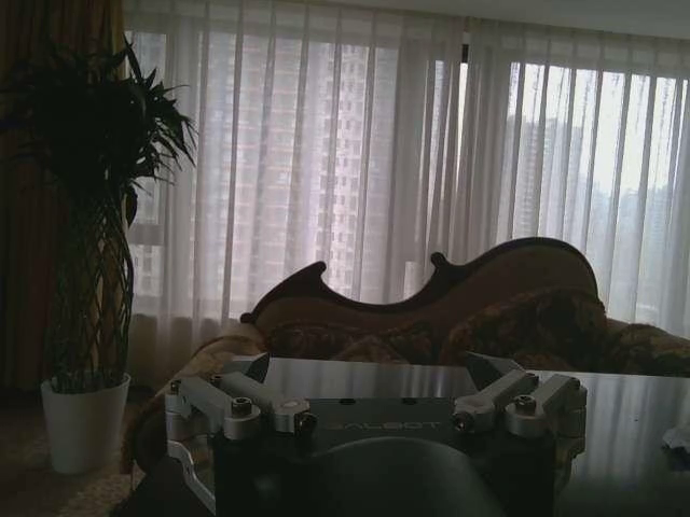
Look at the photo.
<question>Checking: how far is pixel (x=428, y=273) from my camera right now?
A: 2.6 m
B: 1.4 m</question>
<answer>A</answer>
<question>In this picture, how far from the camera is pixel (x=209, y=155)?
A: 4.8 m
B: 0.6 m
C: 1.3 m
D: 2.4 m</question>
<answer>D</answer>
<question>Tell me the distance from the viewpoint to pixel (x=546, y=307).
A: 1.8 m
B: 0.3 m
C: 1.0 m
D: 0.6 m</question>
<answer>A</answer>
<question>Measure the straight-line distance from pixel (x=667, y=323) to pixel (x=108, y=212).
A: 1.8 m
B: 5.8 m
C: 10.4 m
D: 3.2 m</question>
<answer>D</answer>
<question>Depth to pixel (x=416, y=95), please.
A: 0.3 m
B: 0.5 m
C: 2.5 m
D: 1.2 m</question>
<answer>C</answer>
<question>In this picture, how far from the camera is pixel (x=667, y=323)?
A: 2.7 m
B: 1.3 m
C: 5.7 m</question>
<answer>A</answer>
